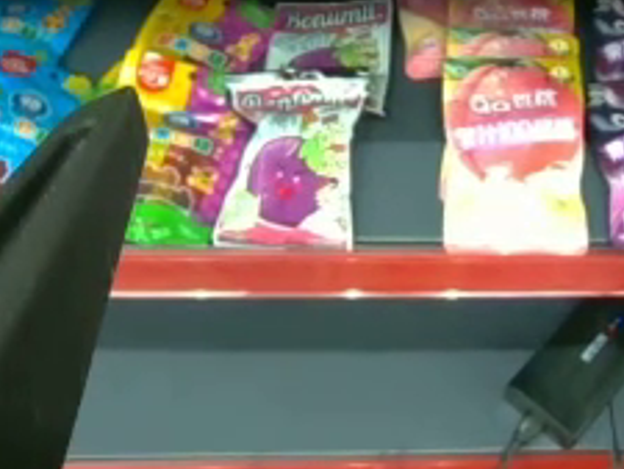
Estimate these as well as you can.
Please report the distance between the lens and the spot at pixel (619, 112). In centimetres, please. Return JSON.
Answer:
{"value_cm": 71.8}
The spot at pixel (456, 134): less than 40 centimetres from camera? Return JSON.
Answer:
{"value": false}
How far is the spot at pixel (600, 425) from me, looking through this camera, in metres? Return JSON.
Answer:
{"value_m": 1.004}
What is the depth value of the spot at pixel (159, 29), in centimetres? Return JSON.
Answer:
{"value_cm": 78.7}
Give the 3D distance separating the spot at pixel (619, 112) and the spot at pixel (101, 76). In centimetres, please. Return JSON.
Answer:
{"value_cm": 43.5}
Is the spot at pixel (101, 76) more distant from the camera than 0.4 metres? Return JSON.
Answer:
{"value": true}
